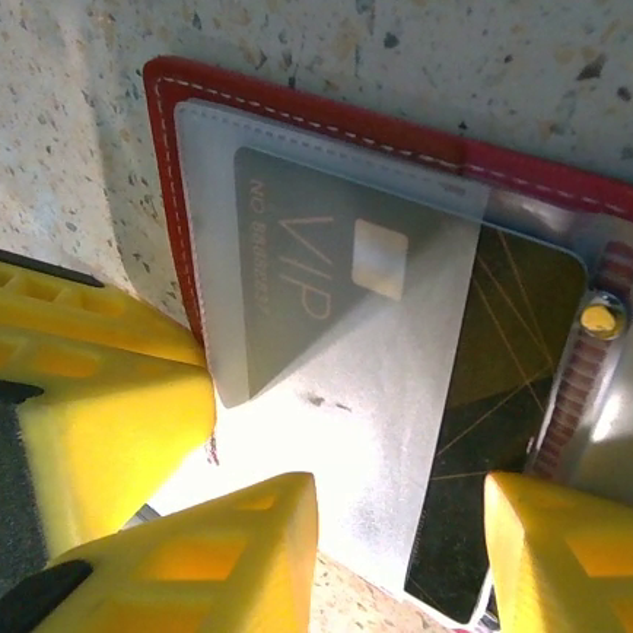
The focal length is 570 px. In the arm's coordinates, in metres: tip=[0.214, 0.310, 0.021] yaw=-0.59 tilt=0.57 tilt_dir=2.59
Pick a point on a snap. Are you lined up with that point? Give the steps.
Snap: at (597, 320)
Going straight down, the gripper lands at: (427, 470)
Error right in the picture: about 0.023 m
Error up in the picture: about 0.038 m
Picture right, in the arm's axes = (cos(yaw), sin(yaw)) = (cos(-0.59), sin(-0.59)) = (0.831, -0.556)
Picture up, in the arm's axes = (-sin(yaw), cos(yaw)) = (0.556, 0.831)
Move = error right * picture right + error up * picture up = 0.023 * (0.831, -0.556) + 0.038 * (0.556, 0.831) = (0.040, 0.019) m
Target = tip + move = (0.214, 0.310) + (0.040, 0.019) = (0.254, 0.329) m
Distance to move = sqrt(0.040^2 + 0.019^2) = 0.044 m
Lined up (within 0.02 m)? 0.044 >= 0.02, so no
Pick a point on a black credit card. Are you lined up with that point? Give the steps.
Black credit card: at (517, 356)
Going straight down, the gripper lands at: (427, 470)
Error right in the picture: about 0.013 m
Error up in the picture: about 0.029 m
Picture right, in the arm's axes = (cos(yaw), sin(yaw)) = (cos(-0.59), sin(-0.59)) = (0.831, -0.556)
Picture up, in the arm's axes = (-sin(yaw), cos(yaw)) = (0.556, 0.831)
Move = error right * picture right + error up * picture up = 0.013 * (0.831, -0.556) + 0.029 * (0.556, 0.831) = (0.027, 0.017) m
Target = tip + move = (0.214, 0.310) + (0.027, 0.017) = (0.241, 0.327) m
Distance to move = sqrt(0.027^2 + 0.017^2) = 0.032 m
Lined up (within 0.02 m)? 0.032 >= 0.02, so no
